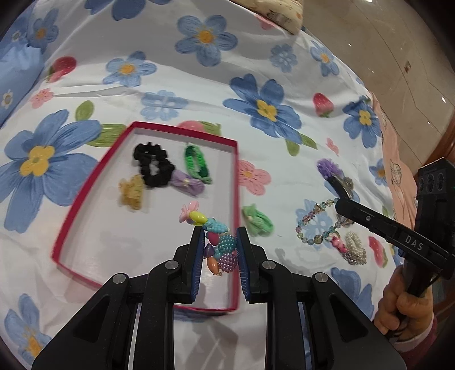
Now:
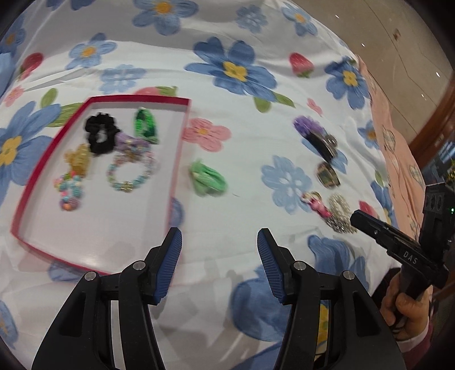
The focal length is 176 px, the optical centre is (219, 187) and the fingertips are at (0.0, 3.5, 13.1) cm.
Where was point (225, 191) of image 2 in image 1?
[271, 232]
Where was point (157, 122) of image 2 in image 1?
[207, 161]
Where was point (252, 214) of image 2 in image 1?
[291, 252]
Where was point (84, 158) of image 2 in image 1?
[140, 191]
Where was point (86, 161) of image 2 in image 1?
[141, 193]
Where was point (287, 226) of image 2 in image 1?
[315, 261]
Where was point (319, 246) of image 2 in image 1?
[339, 276]
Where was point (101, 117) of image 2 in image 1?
[151, 147]
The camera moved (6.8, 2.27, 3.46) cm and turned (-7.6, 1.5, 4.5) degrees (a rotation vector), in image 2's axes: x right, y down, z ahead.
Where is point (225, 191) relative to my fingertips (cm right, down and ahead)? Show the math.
Match in image 1: (271, 232)
Lens distortion: too large to triangulate
Depth ≈ 22.6 cm
Right of the camera = (x - centre x) * depth / focal length = (225 - 219) * 22.6 / 176 = 0.8 cm
Down from the camera = (y - centre y) * depth / focal length = (191 - 187) * 22.6 / 176 = 0.5 cm
Offset = (right, down, depth) - fingertips = (0.8, 0.5, 22.6) - (0.0, 3.5, 13.1) = (0.8, -3.0, 9.5) cm
Would closing now pinch that exact spot? no
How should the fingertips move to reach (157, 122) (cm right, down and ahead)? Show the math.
Match in image 1: (207, 161)
Lens distortion: too large to triangulate
Depth ≈ 26.9 cm
Right of the camera ≈ -10.3 cm
Down from the camera ≈ -10.9 cm
Offset = (right, down, depth) - fingertips = (-10.3, -10.9, 26.9) - (0.0, 3.5, 13.1) = (-10.3, -14.4, 13.8) cm
Would closing now pinch that exact spot? no
